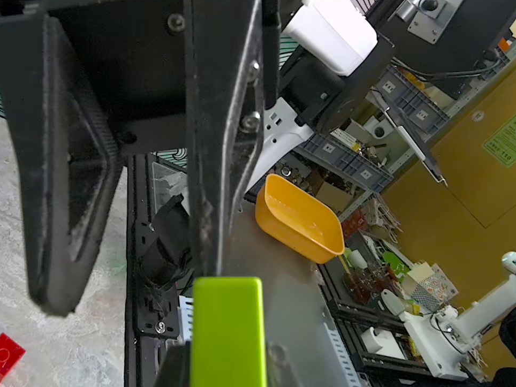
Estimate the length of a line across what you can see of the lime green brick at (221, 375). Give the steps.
Physical size: about 1.6 cm
Opposite edges: (190, 375), (266, 375)
Size in the image = 266 - 190 = 76 px
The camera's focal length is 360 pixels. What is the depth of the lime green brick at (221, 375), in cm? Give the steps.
Depth = focal length * physical size / size in the image = 360 * 1.6 / 76 = 7.6 cm
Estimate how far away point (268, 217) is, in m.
0.840
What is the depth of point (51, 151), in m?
0.096
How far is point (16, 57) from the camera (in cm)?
10.5
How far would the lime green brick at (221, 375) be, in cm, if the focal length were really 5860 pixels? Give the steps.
Depth = focal length * physical size / size in the image = 5860 * 1.6 / 76 = 123.4 cm
